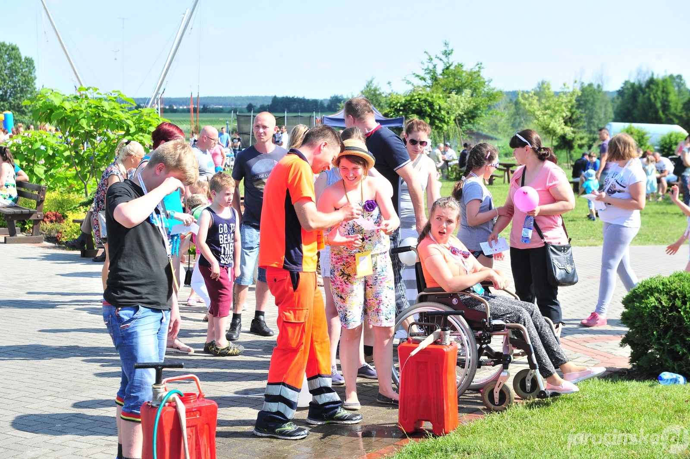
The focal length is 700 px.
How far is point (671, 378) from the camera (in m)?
5.547
